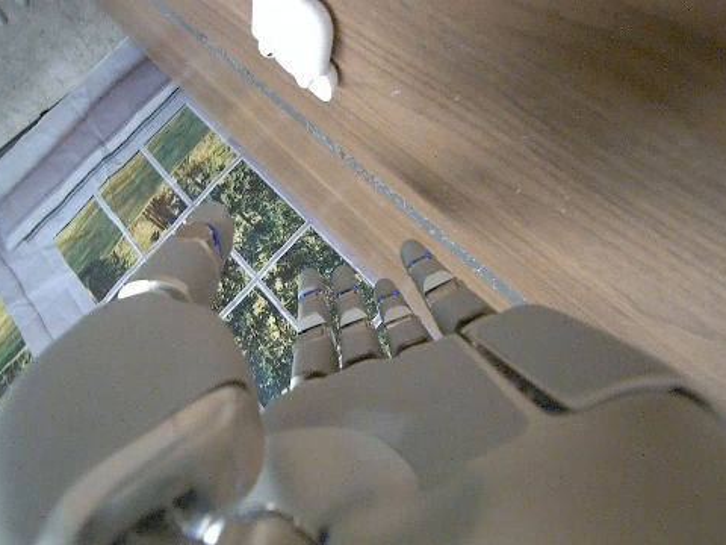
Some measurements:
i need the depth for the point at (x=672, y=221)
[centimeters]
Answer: 14.1
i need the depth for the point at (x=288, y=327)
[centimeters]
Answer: 54.1
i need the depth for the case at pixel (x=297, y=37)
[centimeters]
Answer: 19.0
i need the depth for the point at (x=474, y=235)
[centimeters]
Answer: 24.9
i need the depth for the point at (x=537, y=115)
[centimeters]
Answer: 14.8
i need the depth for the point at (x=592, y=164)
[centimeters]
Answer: 14.6
